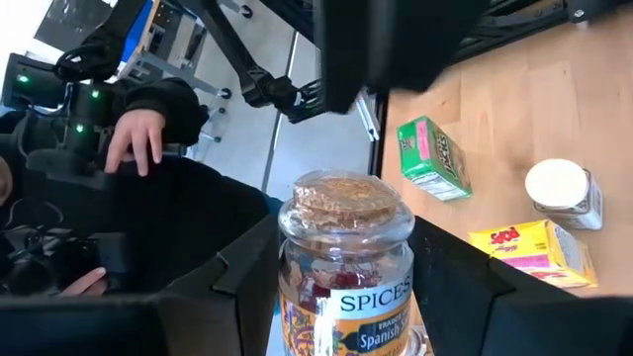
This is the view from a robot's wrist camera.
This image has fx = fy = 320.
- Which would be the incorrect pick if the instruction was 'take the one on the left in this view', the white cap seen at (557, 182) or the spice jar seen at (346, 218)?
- the white cap
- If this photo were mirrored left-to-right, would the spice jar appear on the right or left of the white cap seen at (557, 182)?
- right
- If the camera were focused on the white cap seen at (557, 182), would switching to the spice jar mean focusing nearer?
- yes
